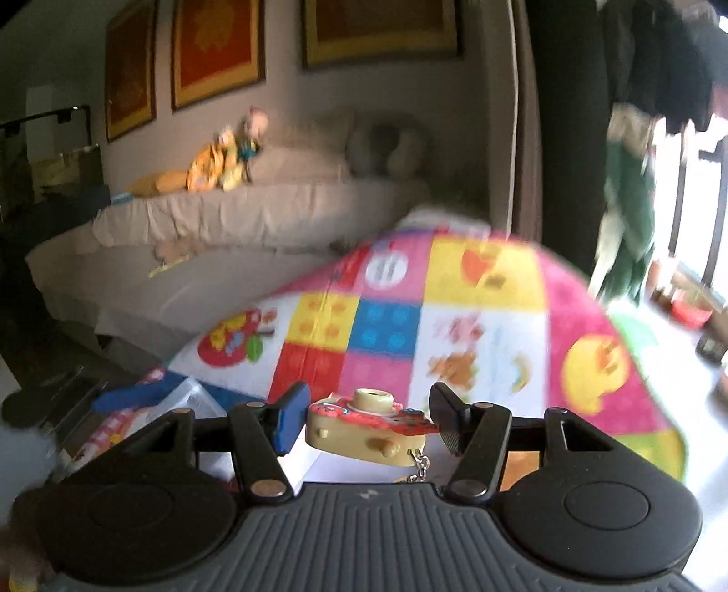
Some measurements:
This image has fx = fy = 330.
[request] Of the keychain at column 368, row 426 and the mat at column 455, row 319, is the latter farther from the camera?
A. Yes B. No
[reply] A.
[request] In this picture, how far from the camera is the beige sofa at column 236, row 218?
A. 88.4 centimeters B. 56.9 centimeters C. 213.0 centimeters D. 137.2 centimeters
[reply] D.
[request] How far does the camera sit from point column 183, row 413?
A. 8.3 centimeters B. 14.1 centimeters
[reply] A.
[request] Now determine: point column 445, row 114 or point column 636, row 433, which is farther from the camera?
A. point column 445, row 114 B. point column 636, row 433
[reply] A.
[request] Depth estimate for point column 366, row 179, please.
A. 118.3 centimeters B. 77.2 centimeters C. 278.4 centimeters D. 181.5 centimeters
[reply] A.
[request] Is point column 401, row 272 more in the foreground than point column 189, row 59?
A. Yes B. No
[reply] A.
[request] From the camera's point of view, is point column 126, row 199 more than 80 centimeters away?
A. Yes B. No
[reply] A.
